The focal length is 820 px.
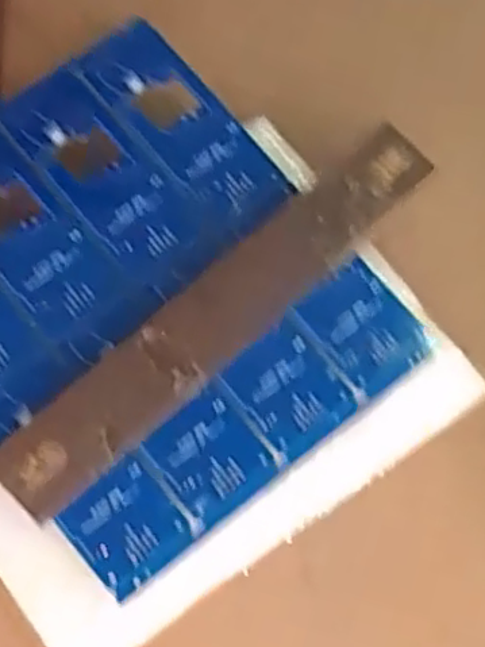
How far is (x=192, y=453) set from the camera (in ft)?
1.004

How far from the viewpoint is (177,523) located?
0.294 meters

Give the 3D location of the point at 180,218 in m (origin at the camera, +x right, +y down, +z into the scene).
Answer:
(-0.026, -0.042, 0.345)

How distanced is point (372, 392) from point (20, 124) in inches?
7.19

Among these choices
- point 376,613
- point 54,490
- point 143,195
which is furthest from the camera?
point 143,195

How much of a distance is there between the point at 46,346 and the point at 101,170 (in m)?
0.081

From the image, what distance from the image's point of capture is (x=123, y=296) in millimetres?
326

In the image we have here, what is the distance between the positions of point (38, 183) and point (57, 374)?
0.084 metres

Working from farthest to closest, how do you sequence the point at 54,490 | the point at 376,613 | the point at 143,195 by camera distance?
1. the point at 143,195
2. the point at 376,613
3. the point at 54,490

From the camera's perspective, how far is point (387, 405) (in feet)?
1.069

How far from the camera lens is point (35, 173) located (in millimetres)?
345

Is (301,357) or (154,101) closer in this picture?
(301,357)

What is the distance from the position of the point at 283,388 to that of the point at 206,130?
0.118 meters

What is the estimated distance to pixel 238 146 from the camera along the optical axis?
0.362 metres

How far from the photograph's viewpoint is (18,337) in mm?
315

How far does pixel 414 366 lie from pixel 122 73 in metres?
0.174

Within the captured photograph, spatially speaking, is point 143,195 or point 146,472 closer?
point 146,472

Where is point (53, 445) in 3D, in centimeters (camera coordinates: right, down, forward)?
(-6.7, 4.3, 28.3)

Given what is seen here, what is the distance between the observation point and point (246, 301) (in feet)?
1.066

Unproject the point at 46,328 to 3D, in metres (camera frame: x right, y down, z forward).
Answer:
(-0.077, 0.002, 0.318)

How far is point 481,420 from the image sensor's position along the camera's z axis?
1.131 feet

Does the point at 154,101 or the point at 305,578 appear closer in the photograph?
the point at 305,578
